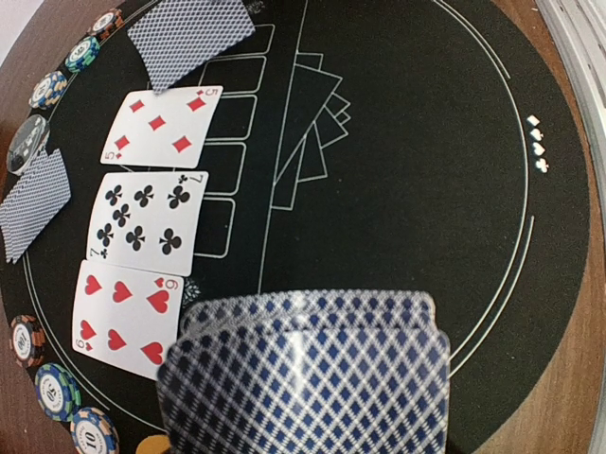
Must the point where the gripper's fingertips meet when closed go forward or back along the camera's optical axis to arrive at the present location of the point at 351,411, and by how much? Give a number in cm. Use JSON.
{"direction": "back", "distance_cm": 4.1}

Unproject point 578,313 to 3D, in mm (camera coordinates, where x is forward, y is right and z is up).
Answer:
(136, 155, -45)

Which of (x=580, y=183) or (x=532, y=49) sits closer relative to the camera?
(x=580, y=183)

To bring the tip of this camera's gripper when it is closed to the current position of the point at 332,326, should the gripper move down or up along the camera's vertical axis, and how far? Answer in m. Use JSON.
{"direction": "up", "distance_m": 0.037}

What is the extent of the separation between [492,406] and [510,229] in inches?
3.75

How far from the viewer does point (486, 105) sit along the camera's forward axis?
168 mm

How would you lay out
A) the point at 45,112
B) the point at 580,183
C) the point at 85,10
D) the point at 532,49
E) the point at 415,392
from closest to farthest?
the point at 415,392 < the point at 580,183 < the point at 532,49 < the point at 45,112 < the point at 85,10

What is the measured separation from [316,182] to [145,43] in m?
0.158

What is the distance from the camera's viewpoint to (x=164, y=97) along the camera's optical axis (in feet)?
0.642

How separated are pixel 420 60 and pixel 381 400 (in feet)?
0.666

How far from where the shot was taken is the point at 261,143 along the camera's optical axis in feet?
0.582

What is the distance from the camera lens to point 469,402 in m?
0.134

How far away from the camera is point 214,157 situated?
0.179 meters

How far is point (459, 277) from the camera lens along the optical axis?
149mm

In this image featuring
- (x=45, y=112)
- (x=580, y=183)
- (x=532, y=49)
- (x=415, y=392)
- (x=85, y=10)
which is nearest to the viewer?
(x=415, y=392)

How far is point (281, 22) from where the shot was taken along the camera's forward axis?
20.0 cm

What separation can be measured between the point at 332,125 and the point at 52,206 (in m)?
0.213

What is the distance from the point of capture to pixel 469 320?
0.470 feet

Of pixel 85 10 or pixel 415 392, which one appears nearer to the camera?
pixel 415 392

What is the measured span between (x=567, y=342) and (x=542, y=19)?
0.263m

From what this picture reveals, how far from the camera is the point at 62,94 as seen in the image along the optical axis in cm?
22.0

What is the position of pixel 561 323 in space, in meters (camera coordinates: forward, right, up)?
(0.135, 0.139, -0.048)

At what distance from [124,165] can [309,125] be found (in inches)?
4.98

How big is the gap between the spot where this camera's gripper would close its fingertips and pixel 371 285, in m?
0.073

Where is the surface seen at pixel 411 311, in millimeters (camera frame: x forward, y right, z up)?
(59, 19, -15)

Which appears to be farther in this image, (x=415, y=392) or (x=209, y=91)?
(x=209, y=91)

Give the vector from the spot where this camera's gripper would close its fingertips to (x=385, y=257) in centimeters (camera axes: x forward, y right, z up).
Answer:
(6.2, 3.6, 4.3)
